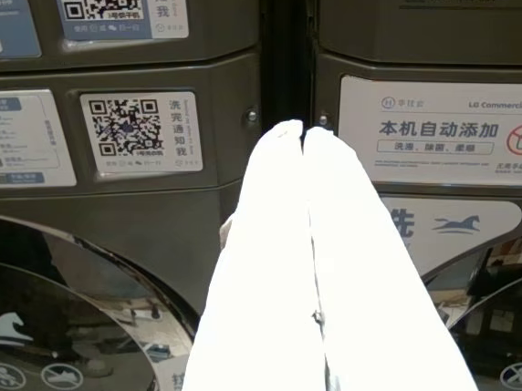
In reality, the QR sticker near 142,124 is 10.0cm wide.
